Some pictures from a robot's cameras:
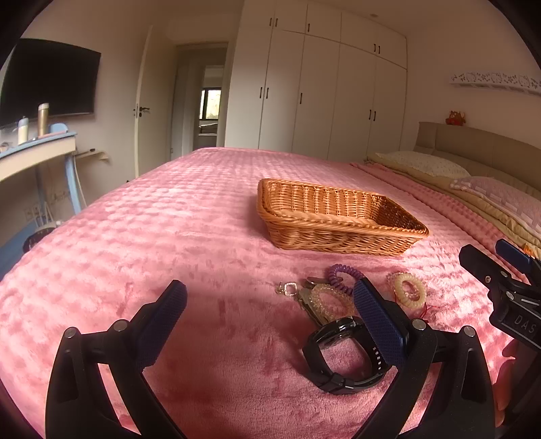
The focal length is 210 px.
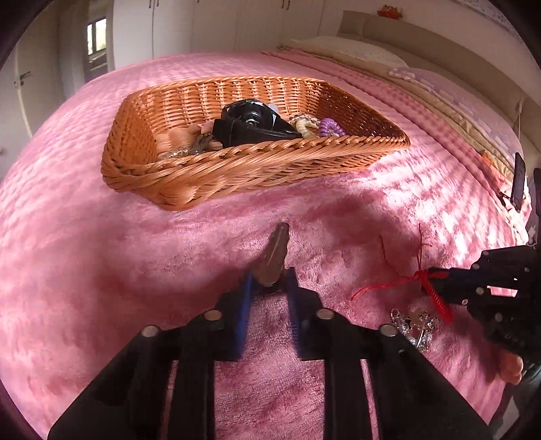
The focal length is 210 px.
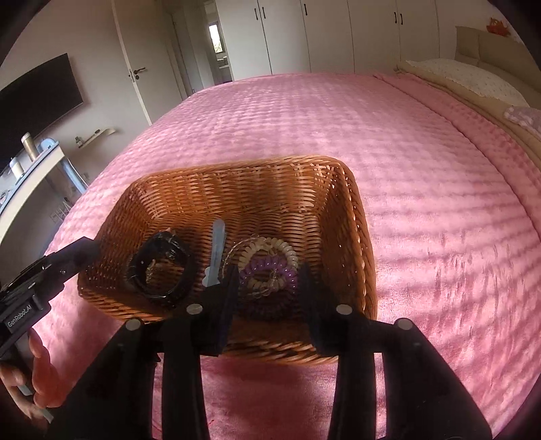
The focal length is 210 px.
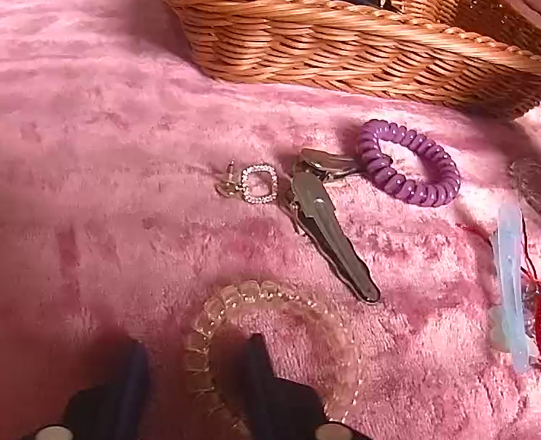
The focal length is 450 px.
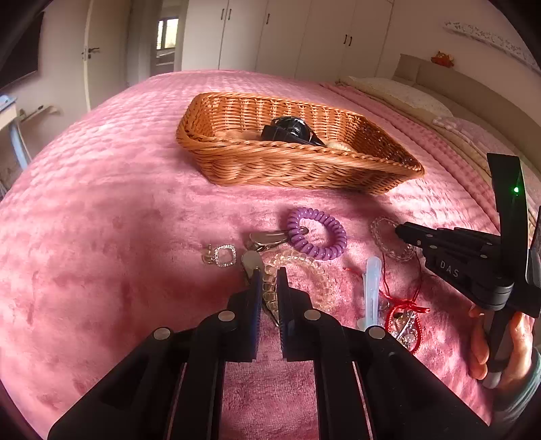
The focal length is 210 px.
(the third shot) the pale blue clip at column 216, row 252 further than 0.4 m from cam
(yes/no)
No.
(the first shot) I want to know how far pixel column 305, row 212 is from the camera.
Approx. 0.413 m.
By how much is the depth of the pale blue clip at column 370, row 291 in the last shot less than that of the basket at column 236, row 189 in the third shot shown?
0.111 m.
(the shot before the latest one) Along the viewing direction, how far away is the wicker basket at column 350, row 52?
Approx. 0.223 m.
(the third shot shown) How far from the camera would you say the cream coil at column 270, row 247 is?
Approx. 0.196 m.
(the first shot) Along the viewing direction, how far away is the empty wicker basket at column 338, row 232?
Approx. 0.266 m.
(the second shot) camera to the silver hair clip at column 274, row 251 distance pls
Approx. 0.134 m.
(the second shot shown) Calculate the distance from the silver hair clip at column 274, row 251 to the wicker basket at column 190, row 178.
Approx. 0.069 m.
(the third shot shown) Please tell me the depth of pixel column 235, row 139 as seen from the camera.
Approx. 0.415 m.
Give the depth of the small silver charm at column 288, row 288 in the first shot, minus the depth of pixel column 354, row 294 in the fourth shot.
0.074 m.
